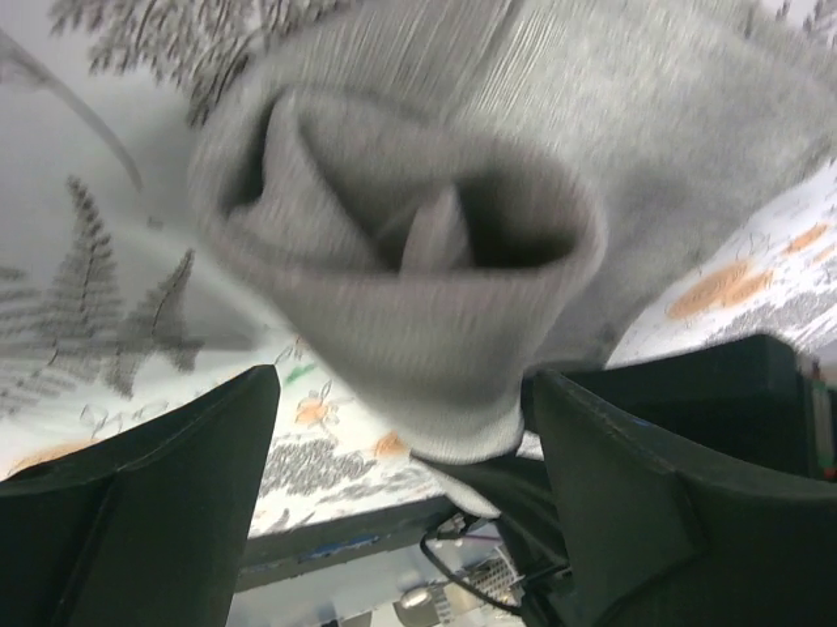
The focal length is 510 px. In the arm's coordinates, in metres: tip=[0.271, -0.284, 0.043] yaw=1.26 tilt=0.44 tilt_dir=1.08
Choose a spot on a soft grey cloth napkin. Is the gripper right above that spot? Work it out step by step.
Soft grey cloth napkin: at (379, 179)
Where the gripper would land: (369, 313)
Error right in the picture ≈ 0.003 m
Error up in the picture ≈ 0.060 m
Picture right, in the arm's axes = (cos(yaw), sin(yaw)) = (cos(1.26), sin(1.26)) = (0.306, 0.952)
Picture up, in the arm's axes = (-sin(yaw), cos(yaw)) = (-0.952, 0.306)
Move = error right × picture right + error up × picture up = 0.003 × (0.306, 0.952) + 0.060 × (-0.952, 0.306) = (-0.056, 0.021) m
Target = tip + move = (0.271, -0.284) + (-0.056, 0.021) = (0.215, -0.263) m
Length of the move = √((-0.056)² + 0.021²) = 0.060 m
Lined up (within 0.02 m)? 0.060 ≥ 0.02, so no
